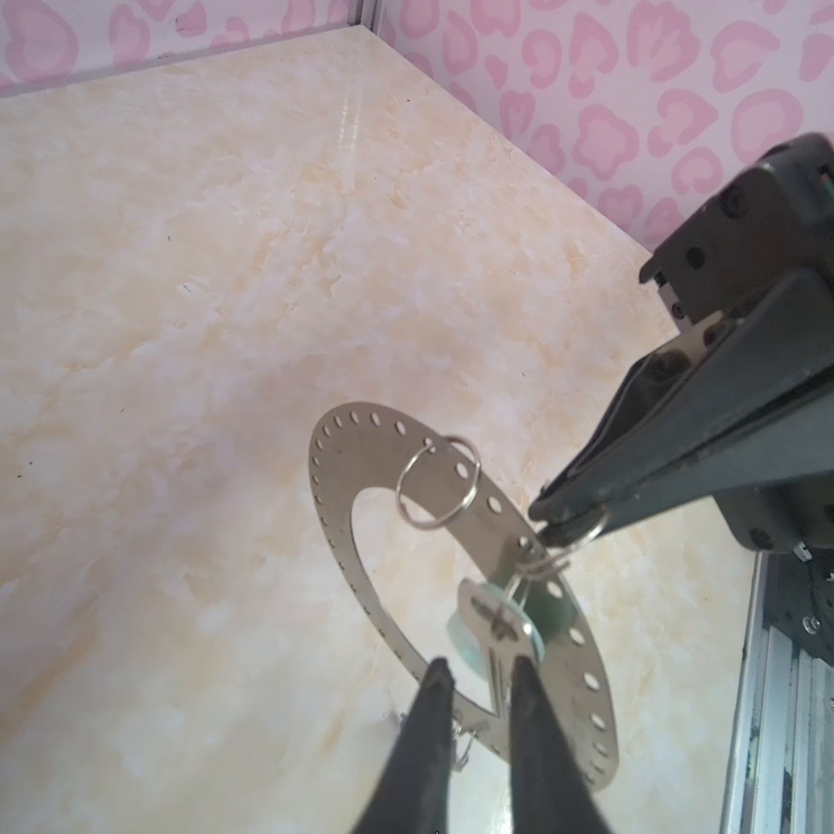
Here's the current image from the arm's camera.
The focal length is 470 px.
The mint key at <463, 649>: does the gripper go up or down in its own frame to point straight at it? down
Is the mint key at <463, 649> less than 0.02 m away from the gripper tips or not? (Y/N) N
